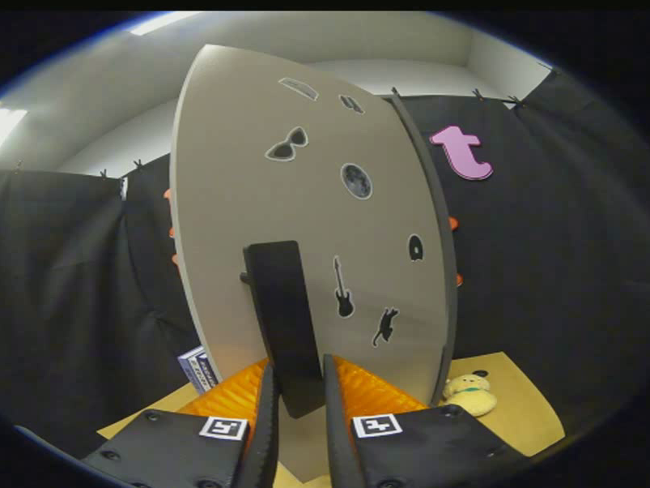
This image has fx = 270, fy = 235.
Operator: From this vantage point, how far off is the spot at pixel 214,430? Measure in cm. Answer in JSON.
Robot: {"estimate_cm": 6}
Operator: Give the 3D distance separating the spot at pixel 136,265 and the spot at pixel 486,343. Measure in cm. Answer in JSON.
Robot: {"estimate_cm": 158}
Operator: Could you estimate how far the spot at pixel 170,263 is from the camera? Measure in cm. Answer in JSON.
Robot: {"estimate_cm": 105}
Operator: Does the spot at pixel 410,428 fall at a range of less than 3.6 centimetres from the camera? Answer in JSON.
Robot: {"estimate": false}
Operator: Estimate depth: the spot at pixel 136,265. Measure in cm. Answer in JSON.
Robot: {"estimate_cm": 105}
